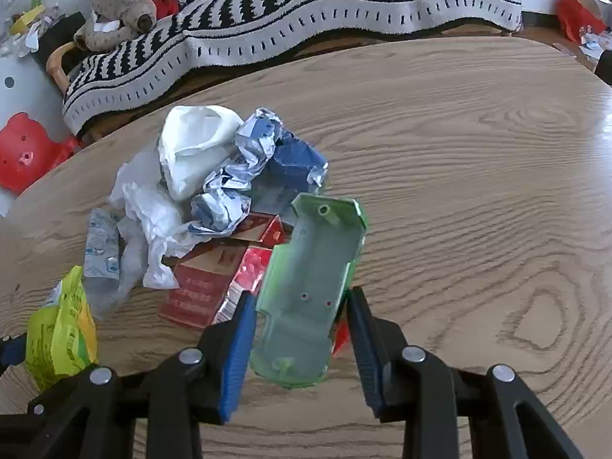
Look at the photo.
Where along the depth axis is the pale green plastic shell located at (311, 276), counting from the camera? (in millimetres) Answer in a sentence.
Seen from the camera, the pale green plastic shell located at (311, 276) lies at a depth of 121 mm.

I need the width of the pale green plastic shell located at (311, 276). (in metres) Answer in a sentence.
The true width of the pale green plastic shell located at (311, 276) is 0.034 m.

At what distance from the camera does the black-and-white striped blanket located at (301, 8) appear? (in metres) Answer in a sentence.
In this image, the depth of the black-and-white striped blanket located at (301, 8) is roughly 0.670 m.

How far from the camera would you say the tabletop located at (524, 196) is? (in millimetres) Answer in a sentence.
The tabletop located at (524, 196) sits 182 mm from the camera.

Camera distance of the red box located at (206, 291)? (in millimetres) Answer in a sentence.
Along the camera's viewing axis, the red box located at (206, 291) is 178 mm out.

